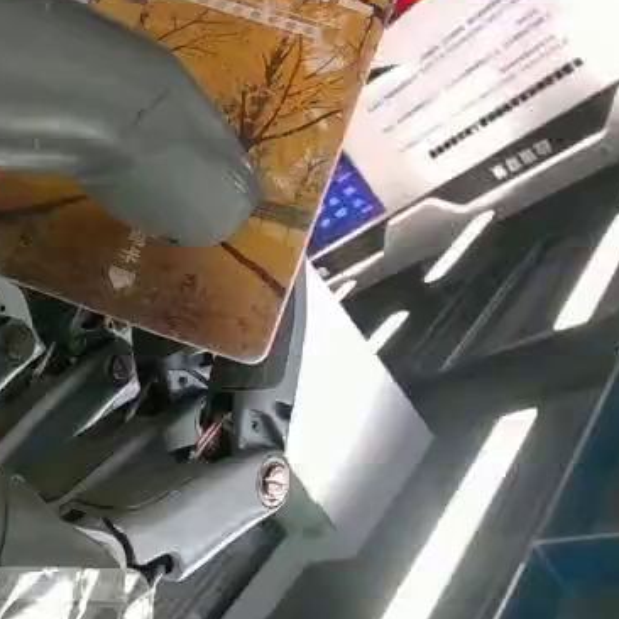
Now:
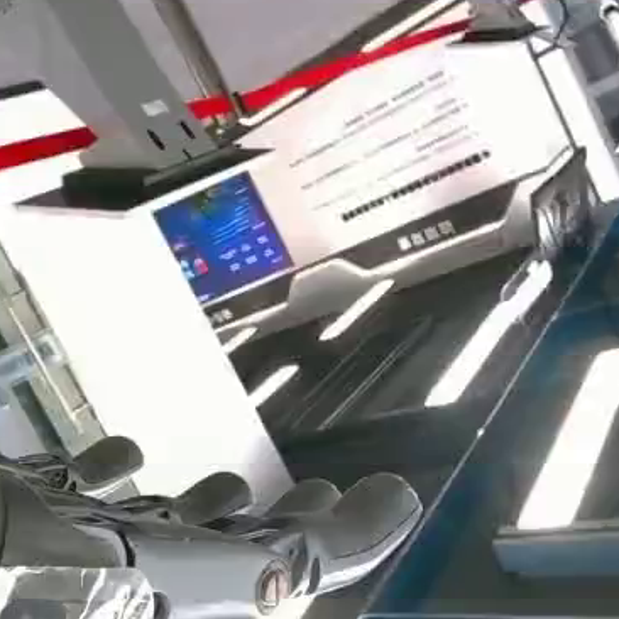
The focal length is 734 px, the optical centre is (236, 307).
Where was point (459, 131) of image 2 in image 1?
[545, 42]
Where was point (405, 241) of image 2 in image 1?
[500, 169]
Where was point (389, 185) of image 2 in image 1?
[476, 112]
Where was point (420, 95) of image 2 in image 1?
[497, 13]
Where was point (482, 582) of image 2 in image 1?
out of view
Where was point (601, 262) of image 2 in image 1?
out of view
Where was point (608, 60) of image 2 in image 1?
out of view
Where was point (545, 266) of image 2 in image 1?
out of view
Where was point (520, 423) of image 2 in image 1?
out of view
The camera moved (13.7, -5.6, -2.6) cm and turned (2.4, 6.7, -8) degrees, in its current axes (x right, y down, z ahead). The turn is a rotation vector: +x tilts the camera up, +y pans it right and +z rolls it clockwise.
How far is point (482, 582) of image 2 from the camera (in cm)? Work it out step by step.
Match in image 1: out of view, so can't triangulate
Depth by eye ≈ 258.9 cm
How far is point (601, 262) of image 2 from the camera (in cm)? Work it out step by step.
Match in image 1: out of view, so can't triangulate
Depth by eye ≈ 433.6 cm
